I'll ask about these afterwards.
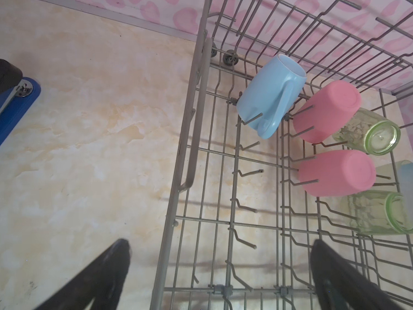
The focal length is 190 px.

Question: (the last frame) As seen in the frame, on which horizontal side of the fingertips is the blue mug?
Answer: right

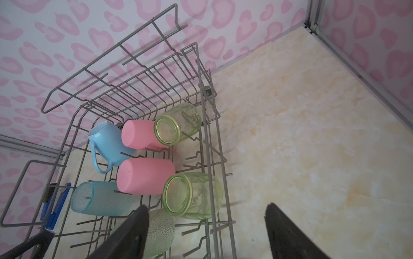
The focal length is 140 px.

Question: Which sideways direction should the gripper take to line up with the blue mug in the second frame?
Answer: left

